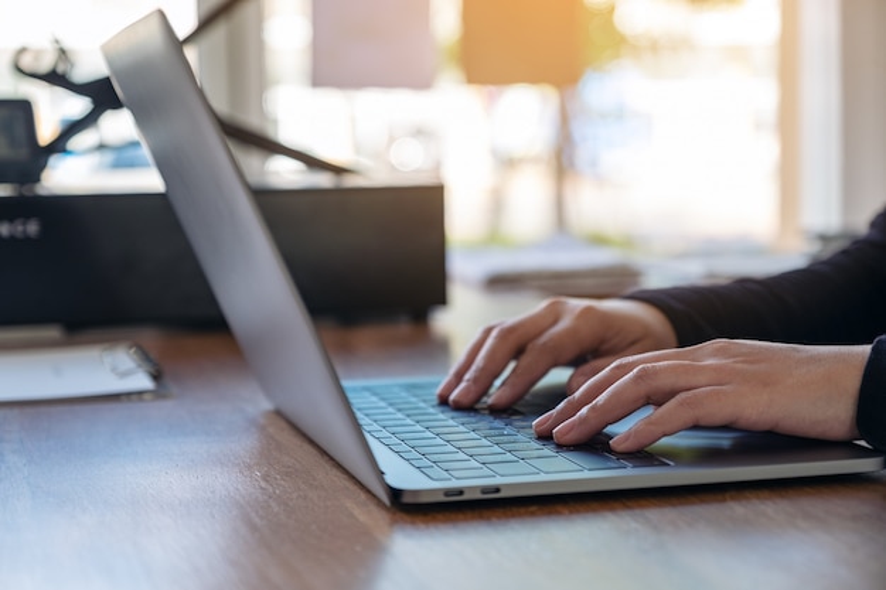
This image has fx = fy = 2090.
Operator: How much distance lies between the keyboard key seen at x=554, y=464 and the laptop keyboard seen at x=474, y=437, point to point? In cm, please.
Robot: Approximately 6.9 cm
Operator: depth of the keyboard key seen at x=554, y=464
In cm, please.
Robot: Approximately 82.8 cm
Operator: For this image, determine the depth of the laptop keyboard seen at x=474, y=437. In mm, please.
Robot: Approximately 889 mm
